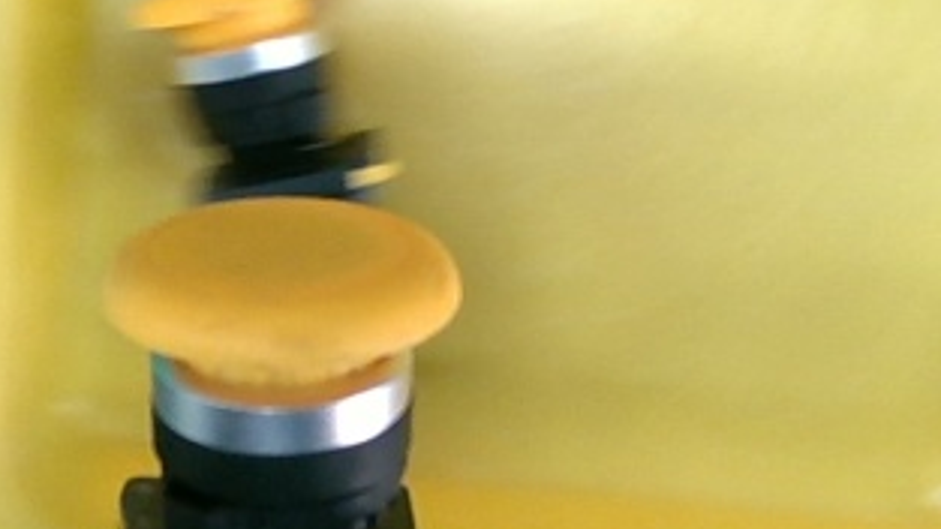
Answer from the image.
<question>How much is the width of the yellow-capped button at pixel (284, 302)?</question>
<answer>4.0 cm</answer>
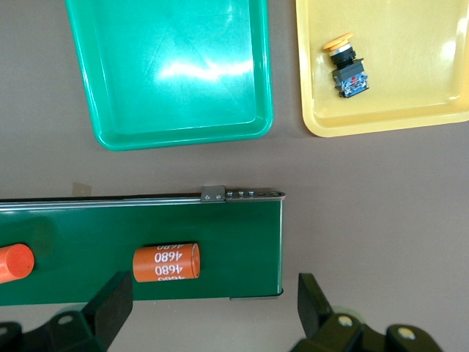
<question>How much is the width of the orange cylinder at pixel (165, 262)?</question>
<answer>4.6 cm</answer>
